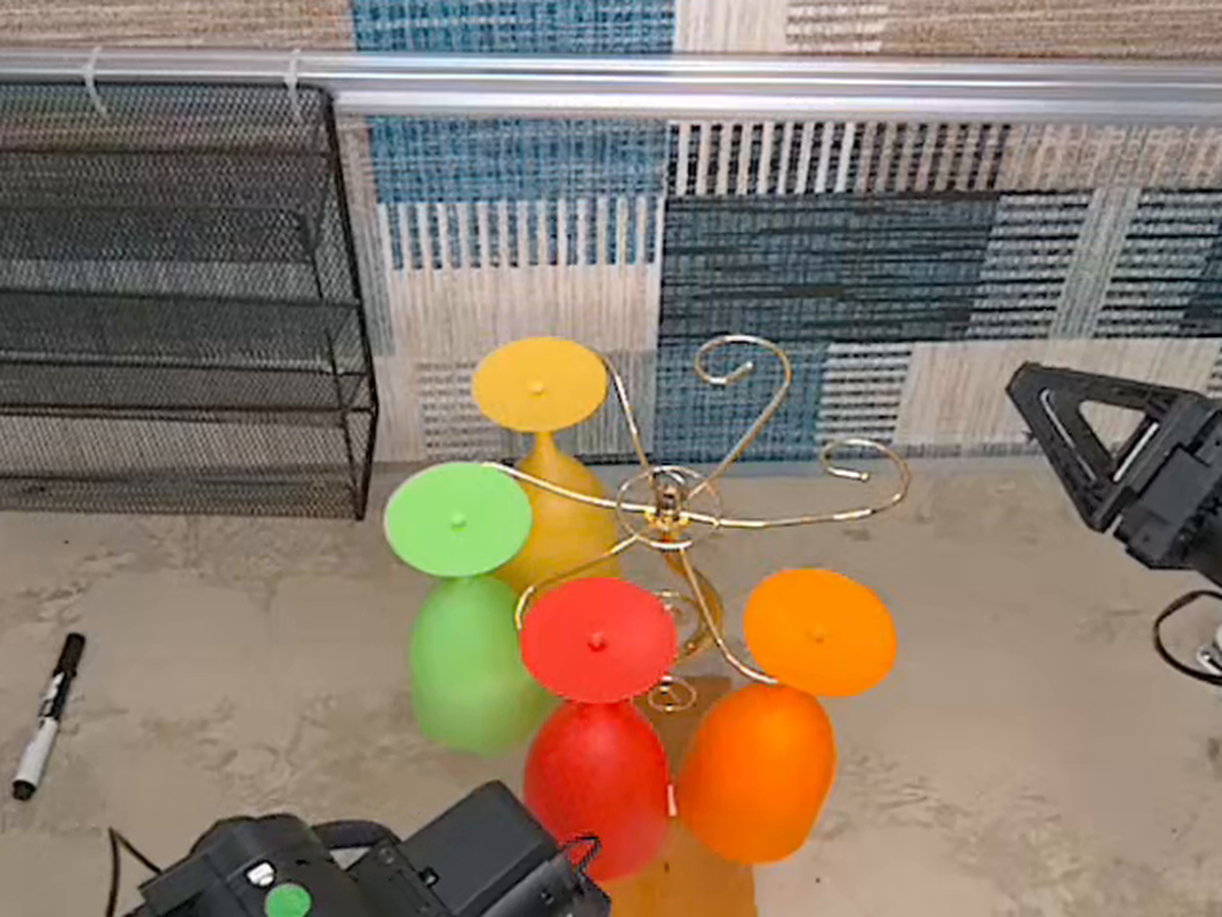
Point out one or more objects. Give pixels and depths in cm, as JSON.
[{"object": "green plastic wine glass", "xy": [456, 523], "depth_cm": 74.2}, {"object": "yellow plastic wine glass", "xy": [546, 386], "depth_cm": 80.2}, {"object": "black mesh shelf rack", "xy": [0, 256], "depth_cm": 109.1}]
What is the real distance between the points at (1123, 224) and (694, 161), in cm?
33.9
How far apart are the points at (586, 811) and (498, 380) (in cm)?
24.4
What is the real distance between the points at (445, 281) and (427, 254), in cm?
2.9
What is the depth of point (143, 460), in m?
1.250
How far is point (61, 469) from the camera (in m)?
1.250
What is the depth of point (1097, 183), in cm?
107.5
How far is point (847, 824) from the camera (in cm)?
102.4
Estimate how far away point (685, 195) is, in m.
1.074
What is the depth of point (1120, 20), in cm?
96.9
